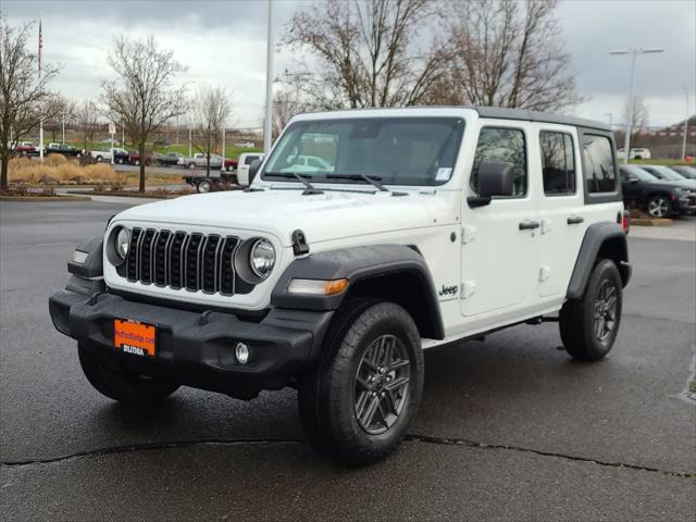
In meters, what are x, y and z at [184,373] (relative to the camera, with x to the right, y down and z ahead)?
(-0.79, 0.54, 3.66)

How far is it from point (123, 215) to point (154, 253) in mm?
380

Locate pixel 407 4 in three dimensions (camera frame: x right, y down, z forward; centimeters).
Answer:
(187, -810, 2408)

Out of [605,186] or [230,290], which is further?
[605,186]

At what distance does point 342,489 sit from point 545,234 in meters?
2.54

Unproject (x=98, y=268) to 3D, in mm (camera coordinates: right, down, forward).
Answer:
(-1404, 40, 4285)

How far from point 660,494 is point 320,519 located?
5.63ft

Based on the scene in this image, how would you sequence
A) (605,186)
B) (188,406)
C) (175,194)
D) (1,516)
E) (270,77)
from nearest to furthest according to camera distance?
(1,516) < (188,406) < (605,186) < (270,77) < (175,194)

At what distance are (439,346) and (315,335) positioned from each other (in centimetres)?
134

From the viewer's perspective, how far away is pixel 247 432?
4.47 m

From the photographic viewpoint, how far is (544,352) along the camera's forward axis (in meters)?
6.64

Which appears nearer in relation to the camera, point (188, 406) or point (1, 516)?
point (1, 516)

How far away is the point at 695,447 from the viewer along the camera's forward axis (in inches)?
175

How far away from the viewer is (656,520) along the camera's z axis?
3.50m

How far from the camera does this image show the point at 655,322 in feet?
26.6

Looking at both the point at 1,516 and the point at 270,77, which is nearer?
the point at 1,516

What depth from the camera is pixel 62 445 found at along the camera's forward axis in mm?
4176

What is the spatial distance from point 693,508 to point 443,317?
161 cm

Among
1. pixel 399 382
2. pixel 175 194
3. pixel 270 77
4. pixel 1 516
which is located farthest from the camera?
pixel 175 194

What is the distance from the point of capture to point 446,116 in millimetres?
4859

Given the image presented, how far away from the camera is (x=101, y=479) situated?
3760 mm

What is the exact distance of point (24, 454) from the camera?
4.04 meters

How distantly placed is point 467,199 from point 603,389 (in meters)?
1.98
